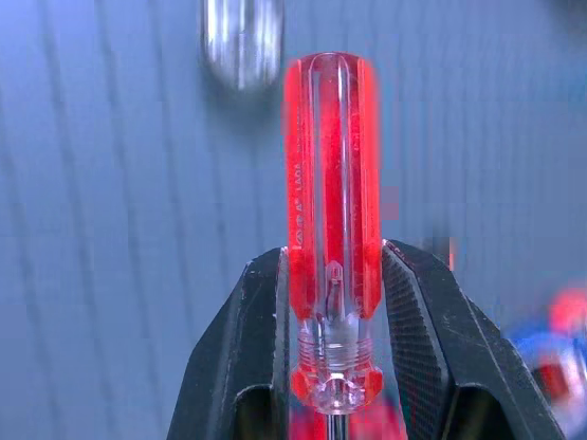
foreground pick, point (168, 130) vs point (503, 392) - point (503, 392)
greater camera distance (point (474, 85), point (53, 49)) - point (474, 85)
more distant: point (351, 139) or point (152, 214) - point (152, 214)
